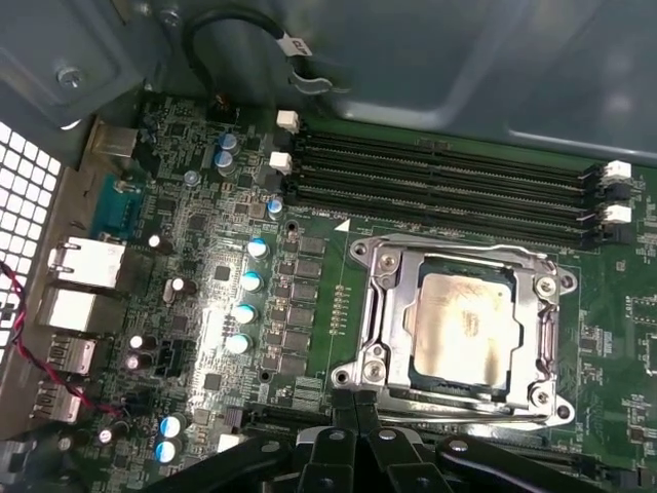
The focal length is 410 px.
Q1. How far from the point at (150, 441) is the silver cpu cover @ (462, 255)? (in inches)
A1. 6.0

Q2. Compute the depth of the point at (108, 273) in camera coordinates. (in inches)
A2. 5.9

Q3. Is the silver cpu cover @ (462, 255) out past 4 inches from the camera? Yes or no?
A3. Yes

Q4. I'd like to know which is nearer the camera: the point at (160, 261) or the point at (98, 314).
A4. point at (98, 314)

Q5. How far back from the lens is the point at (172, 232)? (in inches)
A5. 7.2

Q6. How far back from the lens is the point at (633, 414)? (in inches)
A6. 6.7

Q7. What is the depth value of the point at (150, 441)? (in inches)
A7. 6.5

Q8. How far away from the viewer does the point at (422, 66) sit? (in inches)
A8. 6.3

